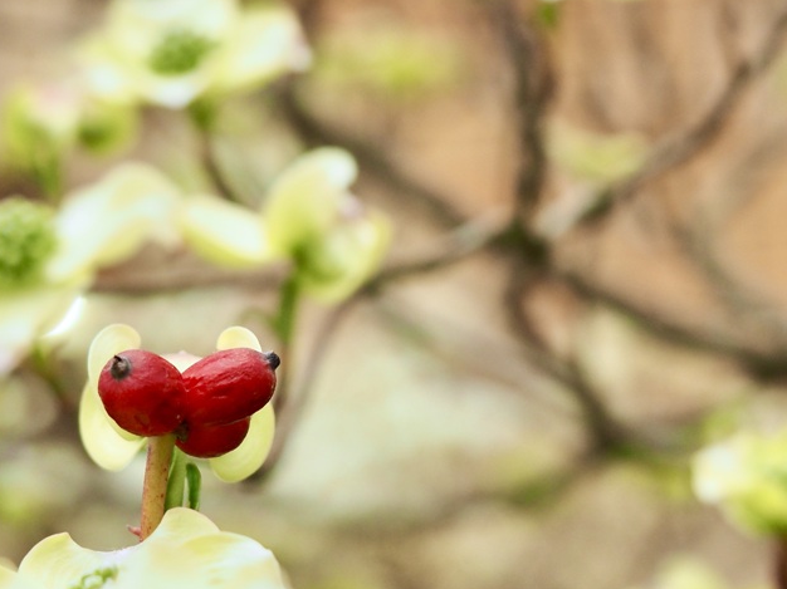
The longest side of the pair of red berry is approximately 19 mm.
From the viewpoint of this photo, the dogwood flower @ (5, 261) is 296 mm away.
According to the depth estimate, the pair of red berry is 220 mm from the camera.
